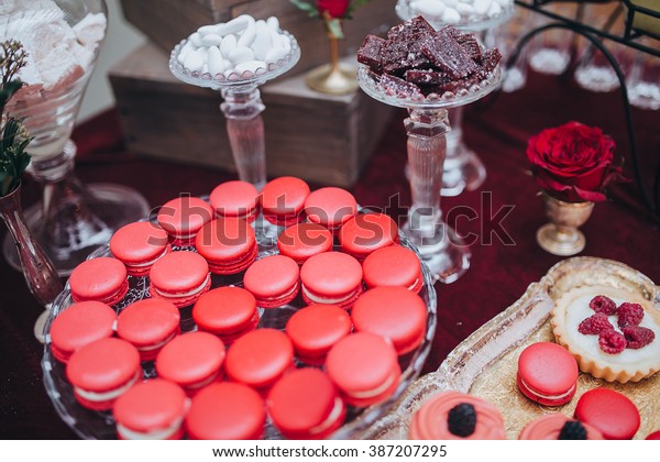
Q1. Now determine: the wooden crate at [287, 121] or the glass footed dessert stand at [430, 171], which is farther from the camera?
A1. The wooden crate lies farther out.

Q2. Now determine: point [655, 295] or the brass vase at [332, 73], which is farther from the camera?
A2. The brass vase at [332, 73] lies farther out.

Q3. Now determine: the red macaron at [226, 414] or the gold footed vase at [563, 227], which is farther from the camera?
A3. The gold footed vase lies farther out.

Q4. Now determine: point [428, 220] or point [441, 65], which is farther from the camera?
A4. Point [428, 220] lies farther out.

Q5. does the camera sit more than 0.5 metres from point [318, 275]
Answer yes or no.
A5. yes

